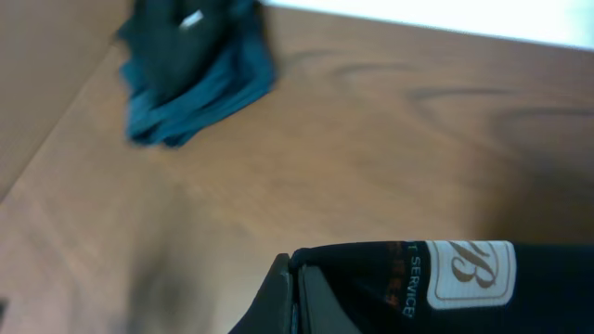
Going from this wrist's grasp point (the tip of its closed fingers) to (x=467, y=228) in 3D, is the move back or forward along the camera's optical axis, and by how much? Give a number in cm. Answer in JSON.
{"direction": "forward", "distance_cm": 20.0}

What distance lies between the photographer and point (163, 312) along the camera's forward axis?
15.90 inches

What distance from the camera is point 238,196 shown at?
420 mm

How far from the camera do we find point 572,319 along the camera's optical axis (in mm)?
96

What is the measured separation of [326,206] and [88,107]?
2.004 ft

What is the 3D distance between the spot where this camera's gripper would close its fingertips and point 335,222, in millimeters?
263

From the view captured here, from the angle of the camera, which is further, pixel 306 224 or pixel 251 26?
pixel 251 26

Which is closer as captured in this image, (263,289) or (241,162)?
(263,289)

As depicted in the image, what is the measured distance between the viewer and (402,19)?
401mm

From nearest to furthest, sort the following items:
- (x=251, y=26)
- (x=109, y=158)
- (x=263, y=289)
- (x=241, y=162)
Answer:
(x=263, y=289) < (x=241, y=162) < (x=251, y=26) < (x=109, y=158)

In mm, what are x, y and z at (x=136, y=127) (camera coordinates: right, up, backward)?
(-241, 58, -460)

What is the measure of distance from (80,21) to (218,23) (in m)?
0.449

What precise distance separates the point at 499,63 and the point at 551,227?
0.184 metres

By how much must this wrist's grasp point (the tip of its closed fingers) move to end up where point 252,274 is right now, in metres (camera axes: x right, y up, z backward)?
(-0.051, -0.099, -0.276)

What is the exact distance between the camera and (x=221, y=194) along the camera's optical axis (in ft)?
1.421

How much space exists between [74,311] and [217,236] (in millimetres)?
284

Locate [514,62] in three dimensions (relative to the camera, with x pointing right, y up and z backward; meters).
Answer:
(0.244, 0.114, -0.330)

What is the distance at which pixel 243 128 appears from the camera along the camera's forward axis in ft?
1.505

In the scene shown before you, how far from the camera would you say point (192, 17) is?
0.440 m

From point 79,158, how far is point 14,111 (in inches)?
7.75

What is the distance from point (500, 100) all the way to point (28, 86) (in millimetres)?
870

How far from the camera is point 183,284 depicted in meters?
0.407

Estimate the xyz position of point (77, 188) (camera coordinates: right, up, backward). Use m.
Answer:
(-0.421, -0.045, -0.580)

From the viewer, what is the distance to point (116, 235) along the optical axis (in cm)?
49.2

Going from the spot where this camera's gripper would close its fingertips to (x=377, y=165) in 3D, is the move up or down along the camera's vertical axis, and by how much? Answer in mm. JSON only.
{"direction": "up", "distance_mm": 35}

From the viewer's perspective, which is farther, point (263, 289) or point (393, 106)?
point (393, 106)

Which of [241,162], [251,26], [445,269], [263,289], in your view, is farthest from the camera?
[251,26]
